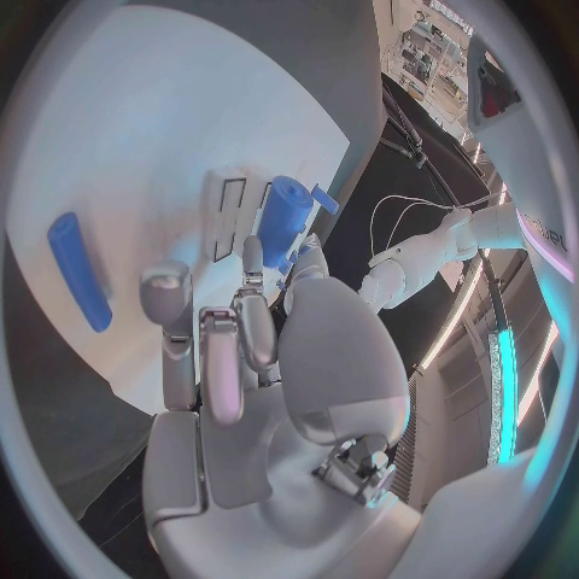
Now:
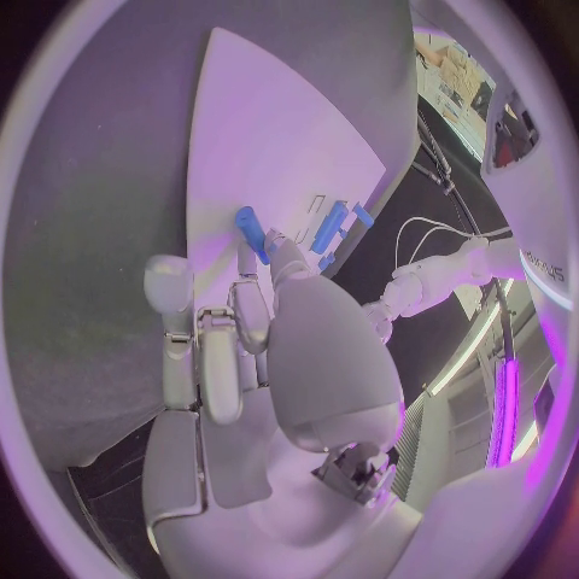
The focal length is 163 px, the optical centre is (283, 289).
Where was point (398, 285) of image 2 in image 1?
[377, 275]
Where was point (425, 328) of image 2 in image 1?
[408, 308]
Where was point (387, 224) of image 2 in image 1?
[359, 209]
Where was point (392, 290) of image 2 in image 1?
[371, 282]
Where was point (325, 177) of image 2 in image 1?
[248, 156]
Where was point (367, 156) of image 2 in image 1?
[319, 122]
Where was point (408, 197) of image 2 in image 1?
[378, 176]
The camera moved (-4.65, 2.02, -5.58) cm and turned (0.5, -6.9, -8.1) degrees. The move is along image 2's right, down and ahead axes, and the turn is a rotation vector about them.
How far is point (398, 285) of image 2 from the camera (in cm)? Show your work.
Same point in image 1: (377, 275)
Lens distortion: too large to triangulate
Depth ≈ 35.4 cm
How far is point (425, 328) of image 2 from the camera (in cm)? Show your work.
Same point in image 1: (408, 308)
Lens distortion: too large to triangulate
Depth ≈ 82.5 cm
